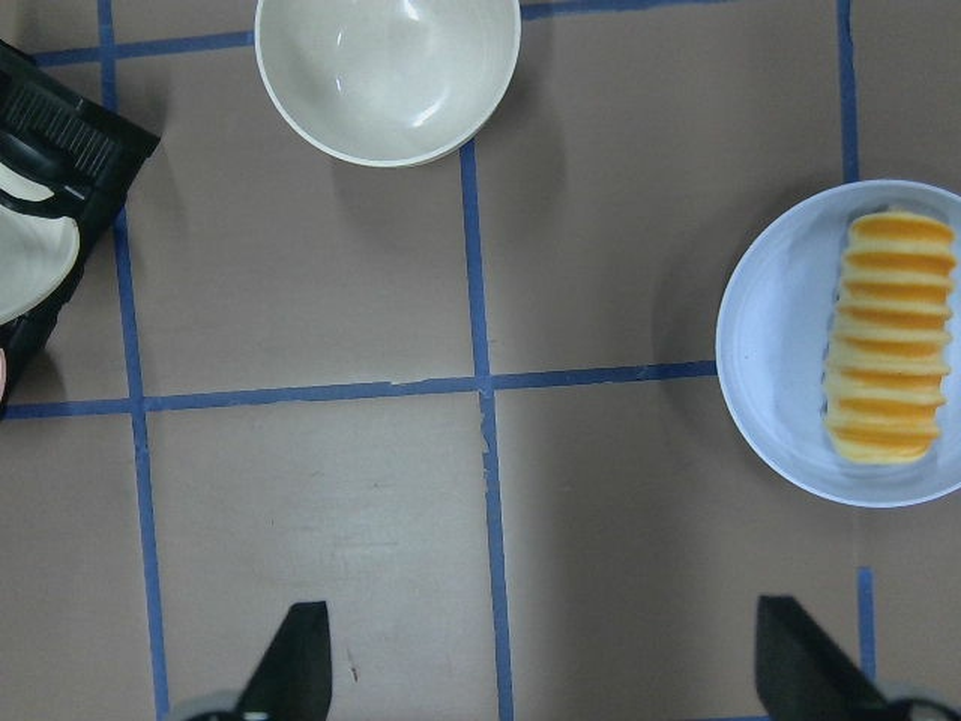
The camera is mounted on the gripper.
Projected onto the approach axis, the distance from the fingertips to the bread at <886, 367> comes to 250 mm.
Your fingertips get to the plate at <778, 296> if you move the hand 174 mm right, 67 mm up and 299 mm forward.
In the camera picture, the vertical way to aim at the bread at <886, 367> is up.
For the fingers to line up with the bread at <886, 367>, the hand should shift 219 mm right.
